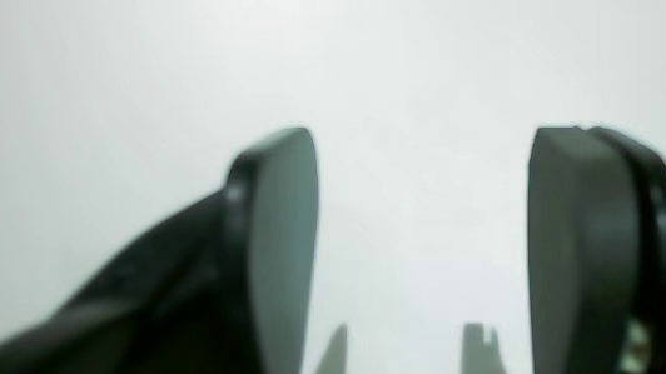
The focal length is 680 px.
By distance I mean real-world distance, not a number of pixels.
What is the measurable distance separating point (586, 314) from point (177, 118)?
0.194 m

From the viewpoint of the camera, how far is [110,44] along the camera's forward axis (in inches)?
10.37

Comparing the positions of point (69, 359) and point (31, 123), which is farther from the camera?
point (31, 123)

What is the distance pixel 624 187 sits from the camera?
0.080 m

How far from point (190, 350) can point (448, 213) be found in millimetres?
146

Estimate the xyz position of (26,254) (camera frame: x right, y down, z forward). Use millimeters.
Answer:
(-101, 24, 248)

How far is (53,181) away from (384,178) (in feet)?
0.377

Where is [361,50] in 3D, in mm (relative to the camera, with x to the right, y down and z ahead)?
(11, -47, 242)

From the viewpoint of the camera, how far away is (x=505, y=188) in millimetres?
218

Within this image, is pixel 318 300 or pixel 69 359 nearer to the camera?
pixel 69 359

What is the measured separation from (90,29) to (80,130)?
3.9cm

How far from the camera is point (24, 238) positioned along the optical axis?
0.818ft

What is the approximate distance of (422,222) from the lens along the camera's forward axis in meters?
0.221

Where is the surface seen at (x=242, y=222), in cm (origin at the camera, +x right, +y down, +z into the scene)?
(-1.1, 0.4, 8.7)

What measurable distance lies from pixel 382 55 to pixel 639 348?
17.4 centimetres

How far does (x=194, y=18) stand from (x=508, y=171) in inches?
4.95

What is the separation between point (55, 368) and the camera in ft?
0.218

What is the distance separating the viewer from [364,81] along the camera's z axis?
238 millimetres

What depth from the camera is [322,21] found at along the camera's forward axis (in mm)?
248

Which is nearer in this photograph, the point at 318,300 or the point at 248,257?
the point at 248,257

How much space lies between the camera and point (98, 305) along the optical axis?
0.078 m
